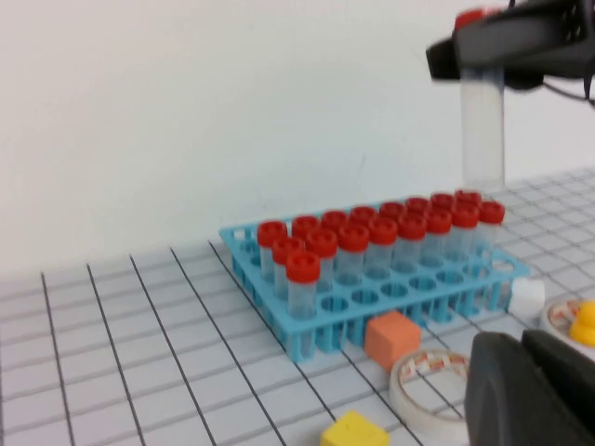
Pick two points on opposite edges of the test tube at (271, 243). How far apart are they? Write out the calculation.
Physical span ≈ 5.8 cm
Endpoints: (271, 220), (271, 281)
Apparent span = 281 − 220 = 61 px
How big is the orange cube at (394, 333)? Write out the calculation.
Physical span ≈ 4.8 cm
Endpoints: (370, 357), (408, 320)
Apparent span = √((408 − 370)² + (357 − 320)²) = 53 px
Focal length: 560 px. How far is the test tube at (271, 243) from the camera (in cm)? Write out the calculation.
Distance from the camera = focal length × physical span / apparent span = 560 × 5.8 / 61 = 53.2 cm
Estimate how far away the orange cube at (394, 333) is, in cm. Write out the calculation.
Distance from the camera = focal length × physical span / apparent span = 560 × 4.8 / 53 = 50.7 cm
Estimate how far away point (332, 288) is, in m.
0.532
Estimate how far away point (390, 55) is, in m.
0.718
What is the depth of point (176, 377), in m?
0.490
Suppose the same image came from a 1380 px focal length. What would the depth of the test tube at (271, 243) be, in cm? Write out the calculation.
Distance from the camera = focal length × physical span / apparent span = 1380 × 5.8 / 61 = 131.2 cm
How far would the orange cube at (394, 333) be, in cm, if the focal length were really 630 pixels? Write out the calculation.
Distance from the camera = focal length × physical span / apparent span = 630 × 4.8 / 53 = 57.1 cm
